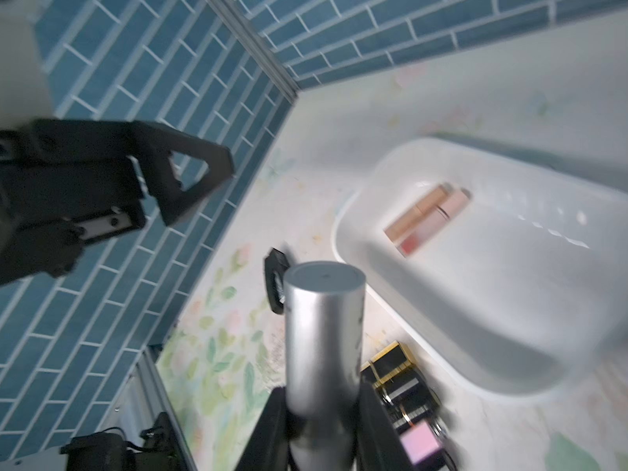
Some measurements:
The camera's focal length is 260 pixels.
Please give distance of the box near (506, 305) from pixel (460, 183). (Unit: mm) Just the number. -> 140
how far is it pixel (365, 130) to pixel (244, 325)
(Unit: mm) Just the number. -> 378
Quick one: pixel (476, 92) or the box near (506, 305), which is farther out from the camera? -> pixel (476, 92)
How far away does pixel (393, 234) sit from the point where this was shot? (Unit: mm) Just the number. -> 324
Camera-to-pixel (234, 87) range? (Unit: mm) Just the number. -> 657
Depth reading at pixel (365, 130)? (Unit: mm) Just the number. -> 470
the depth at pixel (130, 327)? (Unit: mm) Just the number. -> 604
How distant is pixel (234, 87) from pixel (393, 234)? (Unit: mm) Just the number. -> 554
